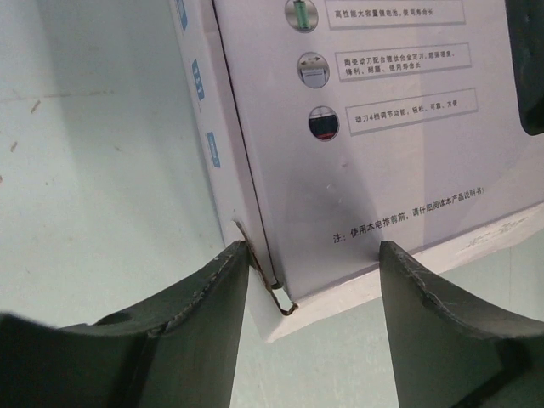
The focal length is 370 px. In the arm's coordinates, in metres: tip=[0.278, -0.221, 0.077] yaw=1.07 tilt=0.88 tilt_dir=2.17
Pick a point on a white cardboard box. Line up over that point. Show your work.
White cardboard box: at (382, 139)
Going straight down, the gripper lands at: (317, 251)
Error right in the picture ≈ 0.023 m
Error up in the picture ≈ 0.045 m
Picture right, in the arm's axes = (cos(yaw), sin(yaw)) = (cos(1.07), sin(1.07)) = (0.480, 0.877)
Picture up, in the arm's axes = (-sin(yaw), cos(yaw)) = (-0.877, 0.480)
Move = error right × picture right + error up × picture up = 0.023 × (0.480, 0.877) + 0.045 × (-0.877, 0.480) = (-0.028, 0.042) m
New position = tip + move = (0.278, -0.221) + (-0.028, 0.042) = (0.250, -0.179) m
Length of the move = √((-0.028)² + 0.042²) = 0.050 m
Lined up to begin with (within 0.02 m)? 0.050 ≥ 0.02, so no
